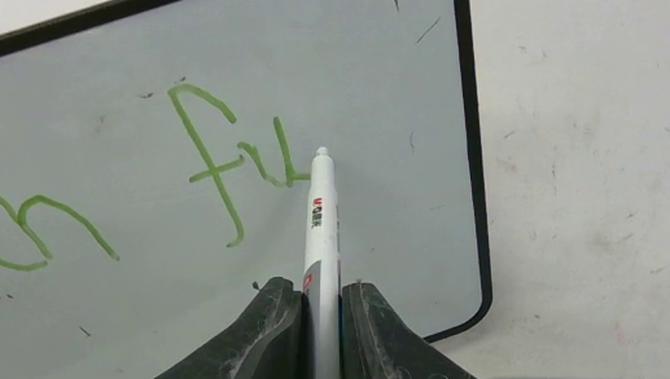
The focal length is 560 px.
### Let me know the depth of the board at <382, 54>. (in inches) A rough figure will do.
8

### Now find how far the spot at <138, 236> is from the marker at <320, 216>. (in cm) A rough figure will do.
9

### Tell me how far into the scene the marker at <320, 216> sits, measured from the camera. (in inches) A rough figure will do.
7

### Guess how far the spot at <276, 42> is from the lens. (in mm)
195

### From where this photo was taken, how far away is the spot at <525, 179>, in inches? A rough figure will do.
15

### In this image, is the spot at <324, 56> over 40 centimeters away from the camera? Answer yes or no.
No.

